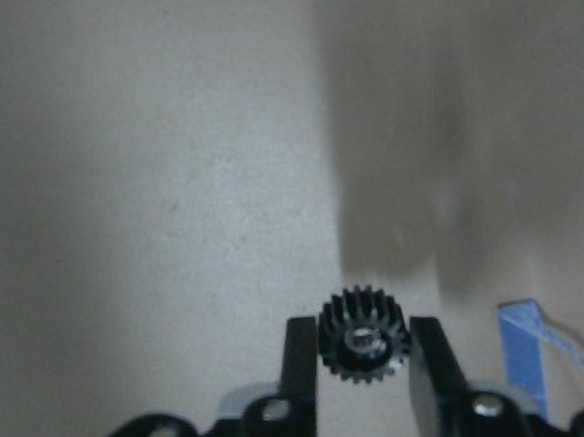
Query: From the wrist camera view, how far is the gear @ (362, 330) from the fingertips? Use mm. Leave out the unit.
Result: 10
